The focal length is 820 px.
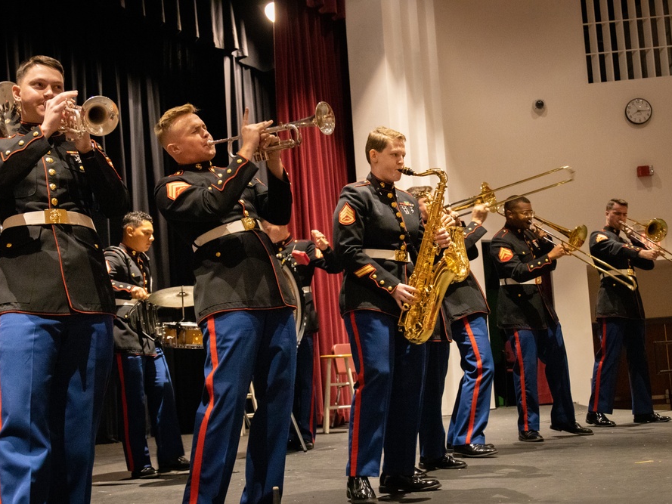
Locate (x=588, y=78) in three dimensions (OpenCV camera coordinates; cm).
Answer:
(336, -231, 1094)

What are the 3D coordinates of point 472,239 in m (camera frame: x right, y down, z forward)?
(0.89, -0.08, 5.37)

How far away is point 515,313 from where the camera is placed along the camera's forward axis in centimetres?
591

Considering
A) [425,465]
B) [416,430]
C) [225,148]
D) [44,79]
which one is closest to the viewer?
[44,79]

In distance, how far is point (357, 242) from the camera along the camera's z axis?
12.4ft

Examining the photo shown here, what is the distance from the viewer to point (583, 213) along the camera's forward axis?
10.4 metres

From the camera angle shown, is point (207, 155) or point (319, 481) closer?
point (207, 155)

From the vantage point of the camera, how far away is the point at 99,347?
269cm

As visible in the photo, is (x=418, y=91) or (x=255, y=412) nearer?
(x=255, y=412)

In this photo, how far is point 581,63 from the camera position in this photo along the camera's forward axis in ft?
35.3

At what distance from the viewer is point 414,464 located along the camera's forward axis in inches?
150

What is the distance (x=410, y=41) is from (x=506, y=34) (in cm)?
193

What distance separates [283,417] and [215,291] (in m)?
0.53

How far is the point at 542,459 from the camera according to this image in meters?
4.74

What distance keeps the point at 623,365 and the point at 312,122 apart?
30.4ft

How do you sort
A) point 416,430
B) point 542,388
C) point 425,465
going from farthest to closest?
point 542,388 > point 425,465 > point 416,430

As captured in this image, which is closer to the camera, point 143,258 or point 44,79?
point 44,79

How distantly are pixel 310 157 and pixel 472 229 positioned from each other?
12.8 ft

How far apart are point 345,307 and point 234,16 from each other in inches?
203

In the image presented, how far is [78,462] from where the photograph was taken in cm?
262

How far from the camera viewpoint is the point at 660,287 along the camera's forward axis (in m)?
11.6

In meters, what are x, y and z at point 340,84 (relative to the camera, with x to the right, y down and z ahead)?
(0.05, -1.95, 9.52)

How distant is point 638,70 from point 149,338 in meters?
8.48
